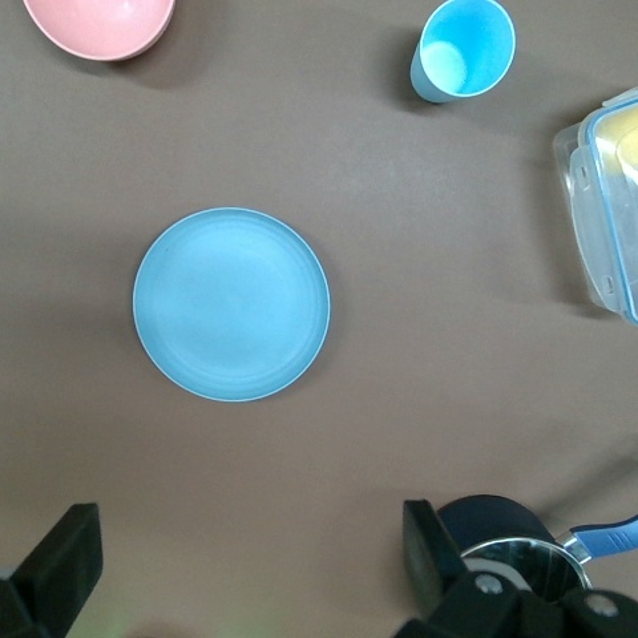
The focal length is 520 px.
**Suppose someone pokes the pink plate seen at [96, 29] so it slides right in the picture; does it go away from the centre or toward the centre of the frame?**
toward the centre

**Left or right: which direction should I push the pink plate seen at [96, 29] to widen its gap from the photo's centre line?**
left

